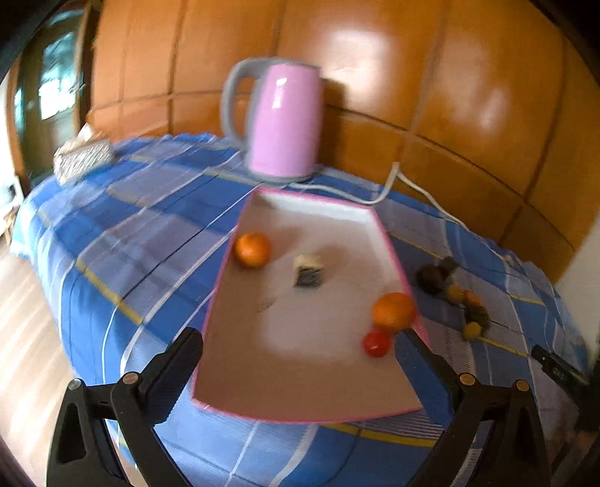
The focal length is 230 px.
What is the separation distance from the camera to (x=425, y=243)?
14.55 inches

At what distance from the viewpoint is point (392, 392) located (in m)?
0.16

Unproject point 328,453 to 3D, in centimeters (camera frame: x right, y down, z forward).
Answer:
(2.3, 14.5, 12.7)

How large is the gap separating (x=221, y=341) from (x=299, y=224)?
0.649 feet

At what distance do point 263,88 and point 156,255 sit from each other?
0.32m

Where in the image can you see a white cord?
(429,196)

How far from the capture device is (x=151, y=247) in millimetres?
242

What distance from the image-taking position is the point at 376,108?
0.43m

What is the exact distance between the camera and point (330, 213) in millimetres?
347

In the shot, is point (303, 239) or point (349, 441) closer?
point (349, 441)

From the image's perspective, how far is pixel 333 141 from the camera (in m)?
0.51

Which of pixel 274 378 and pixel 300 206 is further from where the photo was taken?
pixel 300 206

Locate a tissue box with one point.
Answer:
(80, 159)

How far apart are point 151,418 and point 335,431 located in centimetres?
14.0

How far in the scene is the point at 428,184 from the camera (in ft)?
1.59

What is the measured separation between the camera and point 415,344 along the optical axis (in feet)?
0.28

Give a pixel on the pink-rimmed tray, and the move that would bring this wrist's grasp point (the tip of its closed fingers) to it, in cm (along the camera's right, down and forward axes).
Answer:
(221, 296), offset (-6.7, -0.3, 6.4)

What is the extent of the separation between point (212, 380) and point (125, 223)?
0.27 metres

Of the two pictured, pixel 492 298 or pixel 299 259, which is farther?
pixel 492 298

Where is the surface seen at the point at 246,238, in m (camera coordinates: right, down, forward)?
(-0.051, -0.022, 0.228)

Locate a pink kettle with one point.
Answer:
(283, 124)
